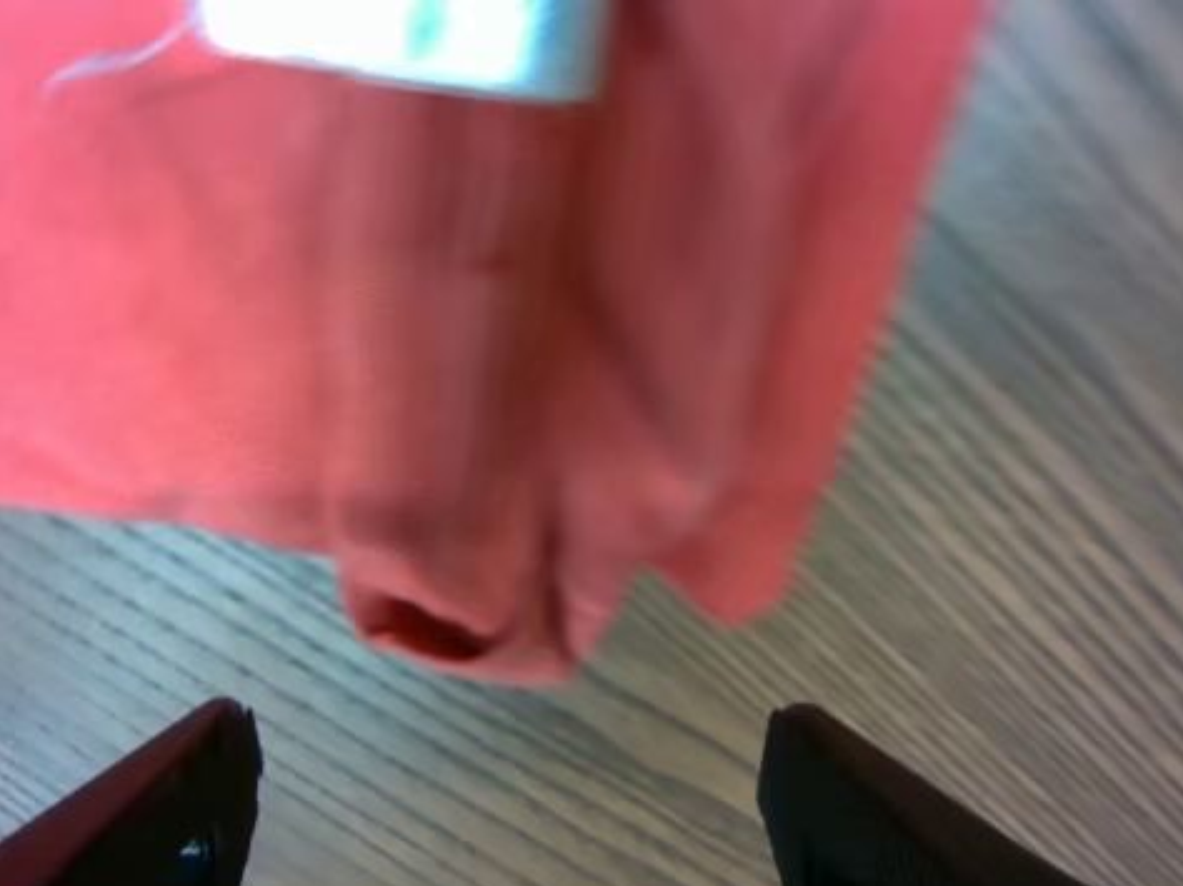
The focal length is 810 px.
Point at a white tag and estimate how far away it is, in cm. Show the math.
Position in the image: (506, 48)
Edges: (223, 51), (599, 51)
Apparent span = 599 - 223 = 376 px
Real span ≈ 5.9 cm
Distance from the camera = focal length × real span / apparent span = 810 × 5.9 / 376 = 12.7 cm
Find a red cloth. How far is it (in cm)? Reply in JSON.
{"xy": [433, 336], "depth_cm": 13.8}
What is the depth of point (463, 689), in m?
0.168
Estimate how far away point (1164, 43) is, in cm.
11.9
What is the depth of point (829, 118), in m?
0.127
